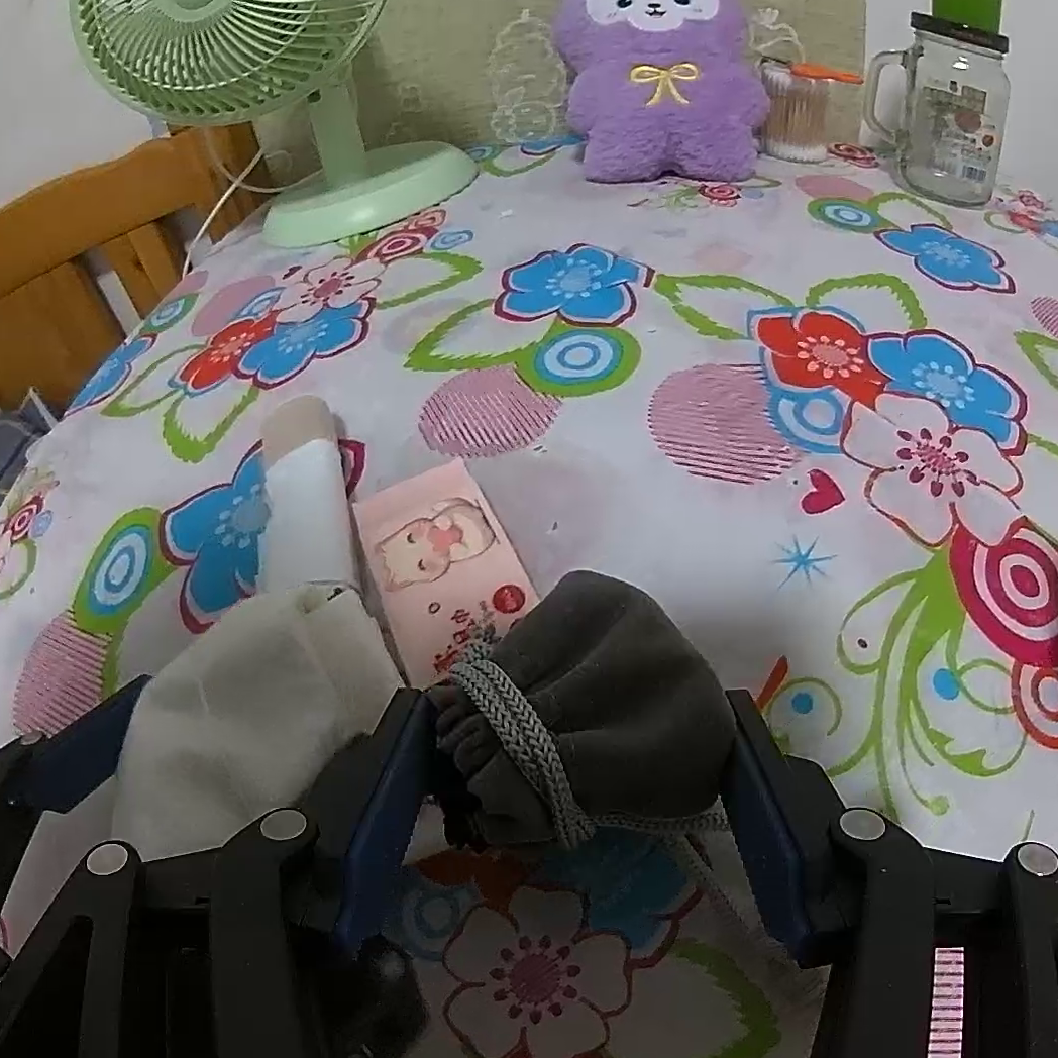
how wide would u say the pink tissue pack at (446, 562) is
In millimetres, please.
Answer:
40 millimetres
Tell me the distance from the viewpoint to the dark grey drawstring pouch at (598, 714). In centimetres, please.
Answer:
10.8 centimetres
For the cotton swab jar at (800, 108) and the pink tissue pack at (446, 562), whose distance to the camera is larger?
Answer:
the cotton swab jar
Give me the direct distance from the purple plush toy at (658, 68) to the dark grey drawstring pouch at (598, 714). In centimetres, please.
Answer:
39.7 centimetres
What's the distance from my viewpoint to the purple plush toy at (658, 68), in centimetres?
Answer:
31.0 centimetres
